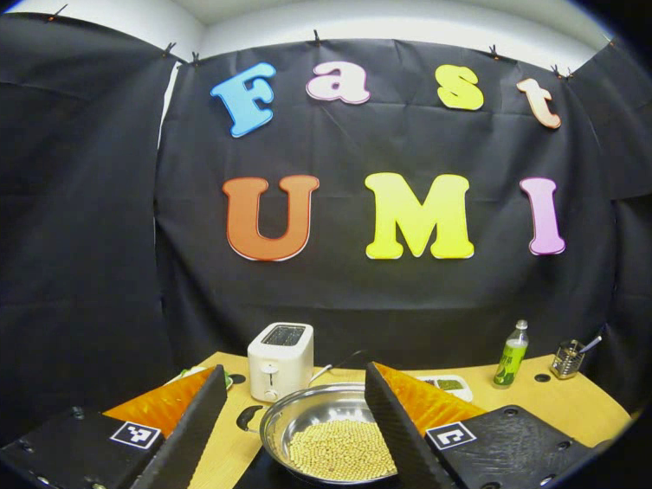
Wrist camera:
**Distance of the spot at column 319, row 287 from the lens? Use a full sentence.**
Measured from the camera, the spot at column 319, row 287 is 81.1 centimeters away.

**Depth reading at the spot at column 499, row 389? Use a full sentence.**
Relative to the camera, the spot at column 499, row 389 sits at a depth of 49.0 centimeters.

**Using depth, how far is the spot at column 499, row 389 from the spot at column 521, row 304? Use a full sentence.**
Measured in 3D, the distance from the spot at column 499, row 389 to the spot at column 521, row 304 is 35.3 centimeters.

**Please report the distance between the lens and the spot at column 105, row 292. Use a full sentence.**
Looking through the camera, the spot at column 105, row 292 is about 61.4 centimeters away.

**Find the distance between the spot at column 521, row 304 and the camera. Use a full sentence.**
The spot at column 521, row 304 has a depth from the camera of 71.4 centimeters.

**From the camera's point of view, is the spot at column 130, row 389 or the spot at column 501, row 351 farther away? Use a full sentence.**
Between the spot at column 501, row 351 and the spot at column 130, row 389, the more distant from the lens is the spot at column 501, row 351.

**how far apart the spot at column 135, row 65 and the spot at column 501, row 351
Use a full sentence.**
Measured in 3D, the distance from the spot at column 135, row 65 to the spot at column 501, row 351 is 181.8 centimeters.

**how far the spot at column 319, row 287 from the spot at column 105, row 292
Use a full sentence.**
The 3D distance between the spot at column 319, row 287 and the spot at column 105, row 292 comes to 65.9 centimeters.

